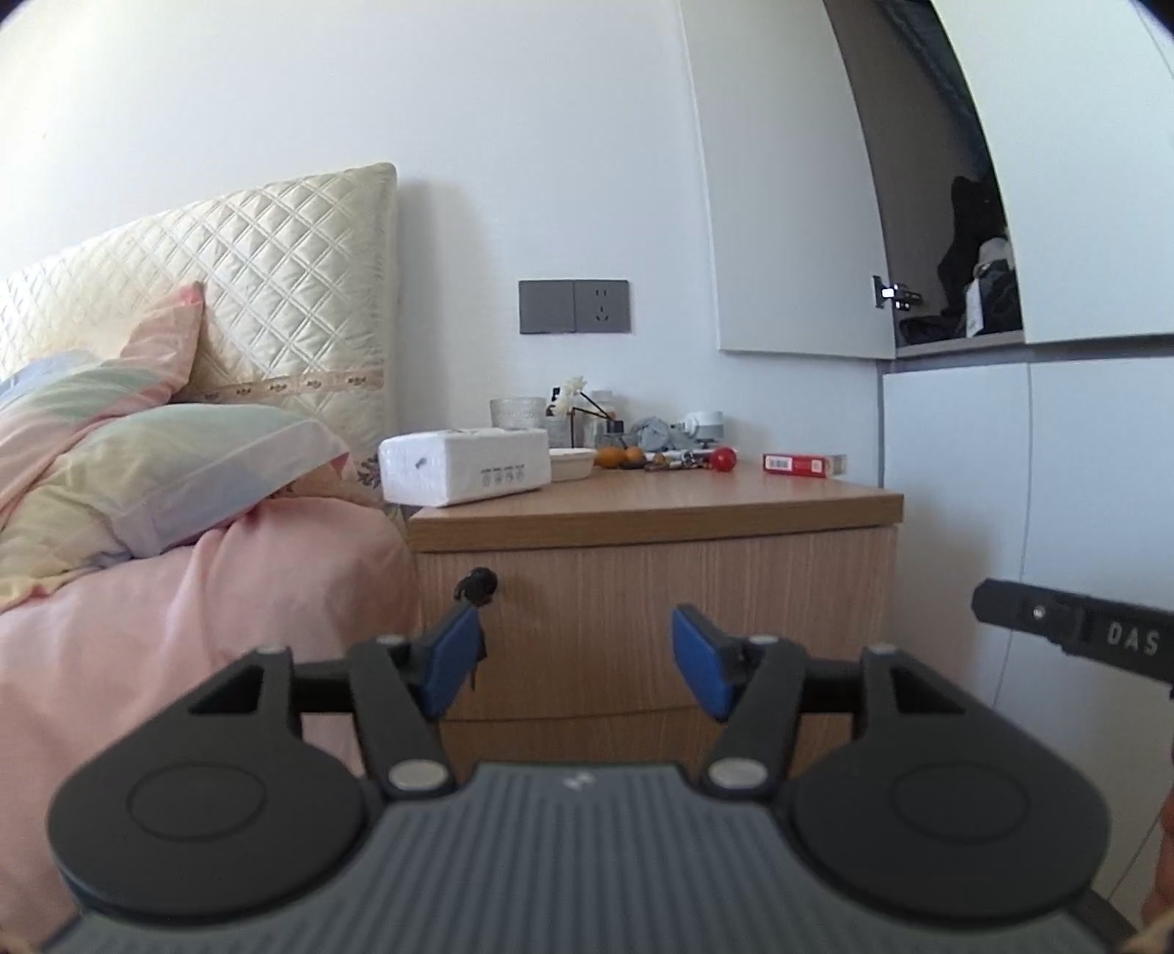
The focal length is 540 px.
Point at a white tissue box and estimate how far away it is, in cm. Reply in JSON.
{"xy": [434, 468], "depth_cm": 42.4}
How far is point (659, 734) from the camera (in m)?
0.426
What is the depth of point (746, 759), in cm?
6.2
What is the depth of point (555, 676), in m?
0.412
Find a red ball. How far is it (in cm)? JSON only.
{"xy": [723, 459], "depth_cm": 64.2}
